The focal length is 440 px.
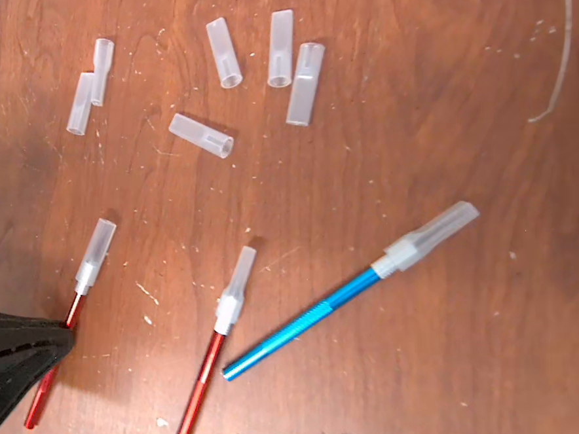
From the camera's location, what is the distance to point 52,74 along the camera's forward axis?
0.28m

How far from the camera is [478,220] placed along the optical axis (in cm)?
24.9

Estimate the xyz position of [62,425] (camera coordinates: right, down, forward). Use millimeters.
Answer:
(-145, 128, 257)

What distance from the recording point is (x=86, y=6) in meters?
0.29

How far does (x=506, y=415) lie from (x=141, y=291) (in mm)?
186

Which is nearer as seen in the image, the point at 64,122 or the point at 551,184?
the point at 551,184

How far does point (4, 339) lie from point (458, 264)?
239 millimetres

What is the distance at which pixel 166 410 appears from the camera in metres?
0.25

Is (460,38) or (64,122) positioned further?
(64,122)

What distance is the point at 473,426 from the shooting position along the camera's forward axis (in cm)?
23.9

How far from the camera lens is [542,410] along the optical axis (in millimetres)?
238

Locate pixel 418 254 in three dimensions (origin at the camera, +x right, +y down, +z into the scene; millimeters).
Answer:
(55, 17, 242)

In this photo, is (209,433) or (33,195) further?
(33,195)

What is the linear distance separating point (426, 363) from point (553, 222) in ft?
0.26

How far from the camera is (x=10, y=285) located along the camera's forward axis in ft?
0.89

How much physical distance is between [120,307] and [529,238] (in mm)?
211

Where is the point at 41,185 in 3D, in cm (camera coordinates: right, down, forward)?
(-17.3, -2.1, 27.7)

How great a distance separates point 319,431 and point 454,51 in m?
0.19

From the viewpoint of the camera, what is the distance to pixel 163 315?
258mm

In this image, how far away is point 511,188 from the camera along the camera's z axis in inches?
9.79
